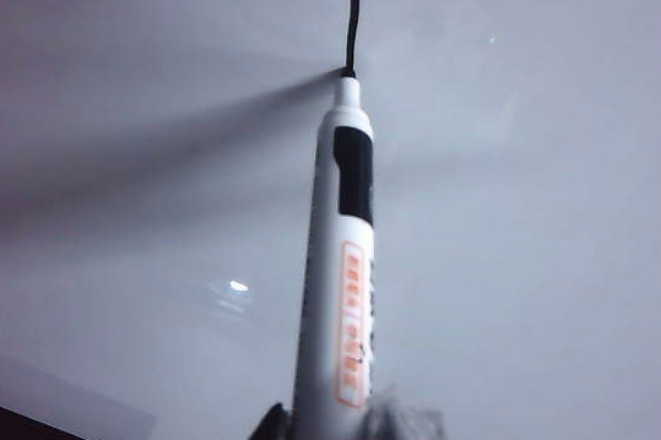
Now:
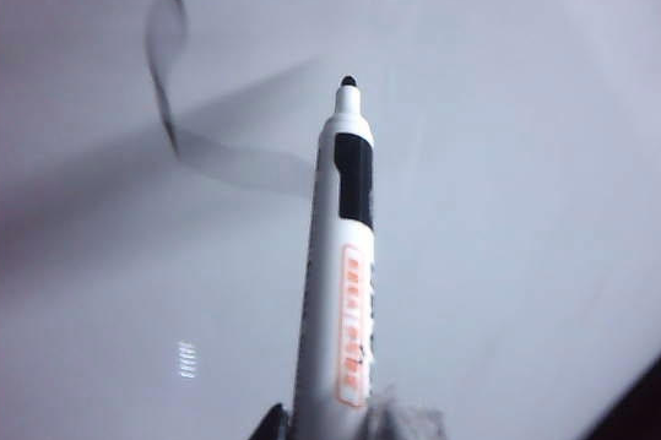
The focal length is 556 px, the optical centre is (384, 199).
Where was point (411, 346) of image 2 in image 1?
[576, 372]
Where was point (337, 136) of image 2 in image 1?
moved
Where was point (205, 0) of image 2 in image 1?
out of view
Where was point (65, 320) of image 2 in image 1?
[155, 286]
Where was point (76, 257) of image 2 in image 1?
[182, 218]
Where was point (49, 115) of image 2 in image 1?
[182, 34]
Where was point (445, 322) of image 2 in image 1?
[634, 352]
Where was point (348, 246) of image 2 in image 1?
moved
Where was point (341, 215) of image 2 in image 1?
moved
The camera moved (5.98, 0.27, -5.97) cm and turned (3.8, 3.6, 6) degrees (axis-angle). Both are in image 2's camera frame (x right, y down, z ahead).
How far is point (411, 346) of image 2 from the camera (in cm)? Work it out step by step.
In image 1: (576, 372)
Lens distortion: small
Corrected for the turn = (576, 372) rotated by (-3.8, -3.6, -6) degrees = (560, 390)
Disparity in x = 560 - 411 = 149 px
Pixels from centre = 560 - 384 = 176 px
Depth = (focal length * move right - pixels from centre * move ahead) / disparity = (556 * 5.98 - 176 * (-5.97)) / 149 = (3324.88 - (-1050.72)) / 149 = 4375.6 / 149 = 29.4 cm
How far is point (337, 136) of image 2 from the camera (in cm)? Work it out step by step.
In image 1: it moved, so can't triangulate
Estimated depth ≈ 12.5 cm
